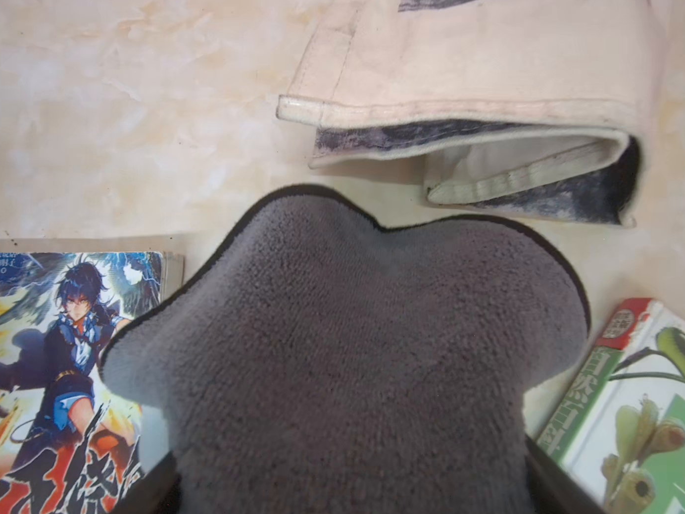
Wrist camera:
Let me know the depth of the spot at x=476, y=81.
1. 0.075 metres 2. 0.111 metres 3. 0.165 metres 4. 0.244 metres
3. 0.165 metres

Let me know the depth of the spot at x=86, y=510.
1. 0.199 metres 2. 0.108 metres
1. 0.199 metres

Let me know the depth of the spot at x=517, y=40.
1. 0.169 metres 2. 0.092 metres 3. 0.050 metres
1. 0.169 metres

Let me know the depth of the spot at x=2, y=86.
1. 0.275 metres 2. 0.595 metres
1. 0.275 metres

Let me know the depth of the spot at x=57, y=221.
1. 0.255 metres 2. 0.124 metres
1. 0.255 metres

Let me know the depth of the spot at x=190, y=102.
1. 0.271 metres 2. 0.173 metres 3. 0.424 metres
1. 0.271 metres

